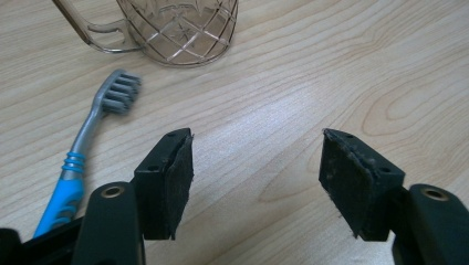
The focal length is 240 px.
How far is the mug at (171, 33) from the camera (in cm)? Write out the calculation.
Real span ≈ 8.9 cm
Endpoints: (77, 33), (232, 33)
Span in the image = 232 - 77 = 155 px
Depth = focal length * real span / span in the image = 240 * 8.9 / 155 = 13.8 cm
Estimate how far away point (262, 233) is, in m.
0.11
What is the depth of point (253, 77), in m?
0.16
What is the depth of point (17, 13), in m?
0.17
